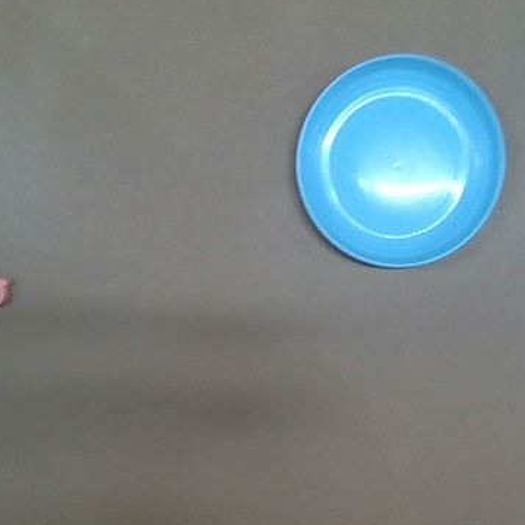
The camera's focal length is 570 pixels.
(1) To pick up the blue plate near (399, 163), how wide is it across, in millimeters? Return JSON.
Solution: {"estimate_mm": 199}
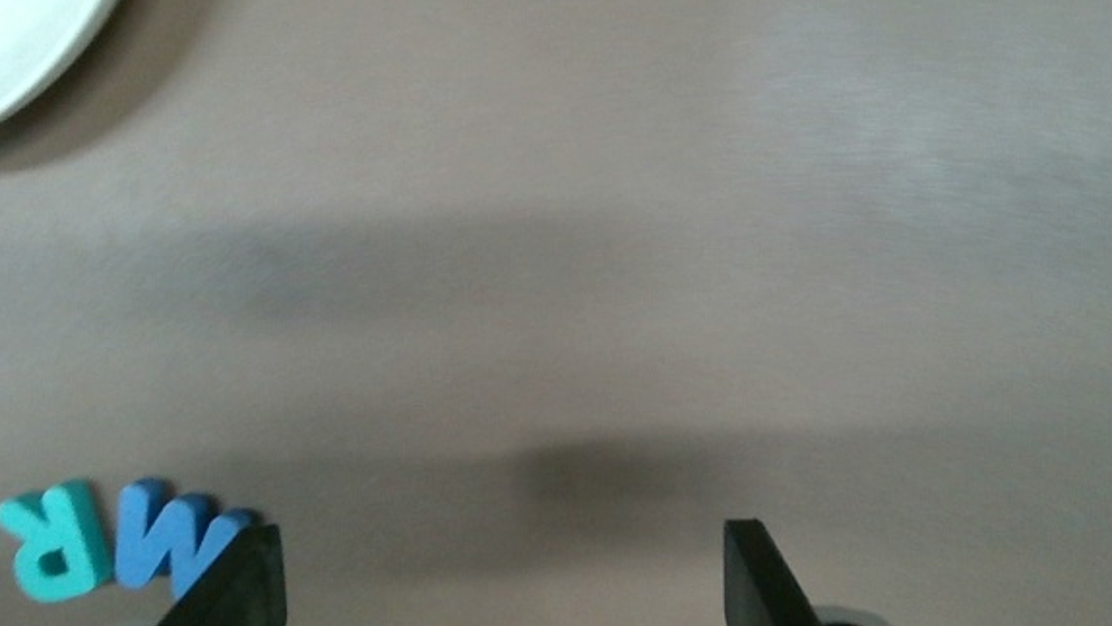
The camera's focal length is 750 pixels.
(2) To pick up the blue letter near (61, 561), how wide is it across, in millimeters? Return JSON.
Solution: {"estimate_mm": 27}
